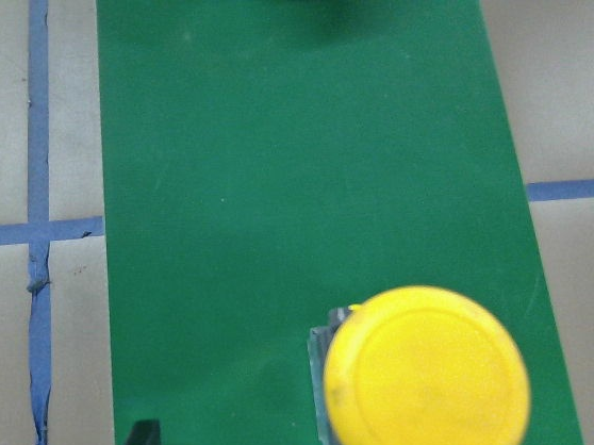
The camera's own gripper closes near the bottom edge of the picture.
The gripper's vertical error to the yellow button, expressed in its own frame, is 32 millimeters up.
To line the gripper up with the yellow button, it needs to move 28 millimeters to the right.
